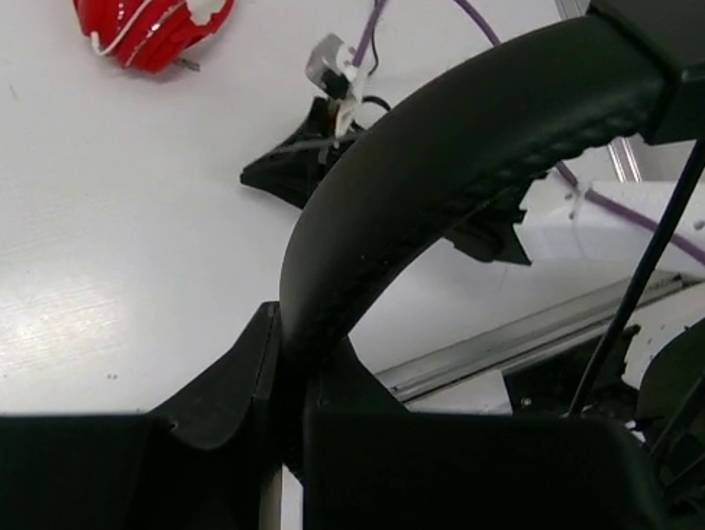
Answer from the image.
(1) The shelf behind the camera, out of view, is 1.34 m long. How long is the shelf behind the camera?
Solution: 1.34 m
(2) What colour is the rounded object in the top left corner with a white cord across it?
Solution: Red
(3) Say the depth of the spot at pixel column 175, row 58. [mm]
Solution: 568
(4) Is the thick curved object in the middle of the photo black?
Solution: Yes, the thick curved object is black.
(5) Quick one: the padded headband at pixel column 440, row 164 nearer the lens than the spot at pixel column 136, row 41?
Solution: yes
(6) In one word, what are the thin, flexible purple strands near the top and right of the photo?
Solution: Cables
